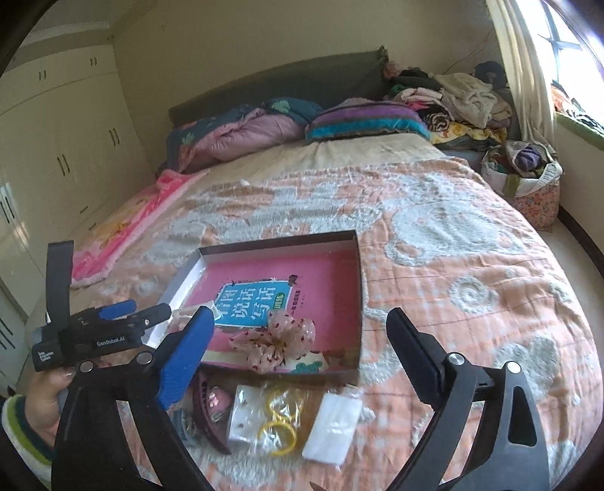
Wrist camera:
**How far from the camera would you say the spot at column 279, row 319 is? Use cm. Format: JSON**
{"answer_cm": 24.9}

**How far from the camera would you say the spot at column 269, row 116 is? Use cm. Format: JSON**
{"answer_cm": 117.8}

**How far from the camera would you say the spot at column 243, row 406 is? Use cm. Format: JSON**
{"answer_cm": 18.9}

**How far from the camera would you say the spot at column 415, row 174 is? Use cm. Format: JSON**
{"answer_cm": 55.4}

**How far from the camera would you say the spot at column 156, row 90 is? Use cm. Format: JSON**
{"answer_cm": 178.7}

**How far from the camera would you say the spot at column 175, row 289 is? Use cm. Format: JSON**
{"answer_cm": 35.1}

